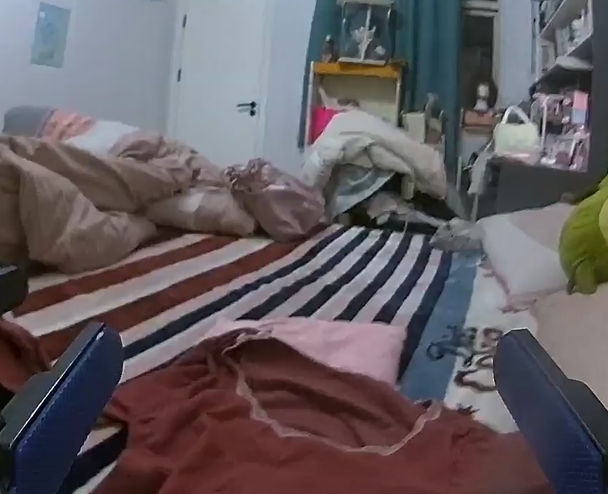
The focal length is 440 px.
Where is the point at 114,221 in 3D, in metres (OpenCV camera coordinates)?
(-0.418, -0.050, 0.912)

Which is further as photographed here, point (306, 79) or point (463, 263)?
point (306, 79)

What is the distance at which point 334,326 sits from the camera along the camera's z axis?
2.119 feet

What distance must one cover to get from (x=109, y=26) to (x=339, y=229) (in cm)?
254.3

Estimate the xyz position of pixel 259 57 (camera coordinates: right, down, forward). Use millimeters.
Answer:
(-355, -1489, 3240)

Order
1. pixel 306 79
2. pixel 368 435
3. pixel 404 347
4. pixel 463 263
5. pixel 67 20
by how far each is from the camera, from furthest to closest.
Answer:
pixel 306 79 > pixel 67 20 > pixel 463 263 > pixel 404 347 > pixel 368 435

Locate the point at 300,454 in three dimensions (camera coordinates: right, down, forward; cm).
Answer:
(-0.3, 20.2, 39.4)

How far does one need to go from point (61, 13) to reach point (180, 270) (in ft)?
8.048

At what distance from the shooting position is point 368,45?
2.773 meters

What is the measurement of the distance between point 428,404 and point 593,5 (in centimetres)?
153.7

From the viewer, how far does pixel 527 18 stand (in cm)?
255.4

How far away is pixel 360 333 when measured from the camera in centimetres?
62.5

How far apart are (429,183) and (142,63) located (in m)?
2.538

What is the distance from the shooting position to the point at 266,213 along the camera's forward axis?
4.022 feet

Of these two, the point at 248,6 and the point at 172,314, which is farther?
the point at 248,6

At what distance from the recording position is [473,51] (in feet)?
9.174

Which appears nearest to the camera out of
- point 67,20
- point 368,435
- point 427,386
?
point 368,435

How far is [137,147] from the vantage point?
1239mm

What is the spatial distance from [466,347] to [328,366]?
276 millimetres

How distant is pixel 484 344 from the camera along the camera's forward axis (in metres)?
0.678

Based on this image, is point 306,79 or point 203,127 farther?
point 203,127

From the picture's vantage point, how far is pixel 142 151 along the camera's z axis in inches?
49.65

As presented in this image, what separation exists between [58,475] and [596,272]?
2.716ft
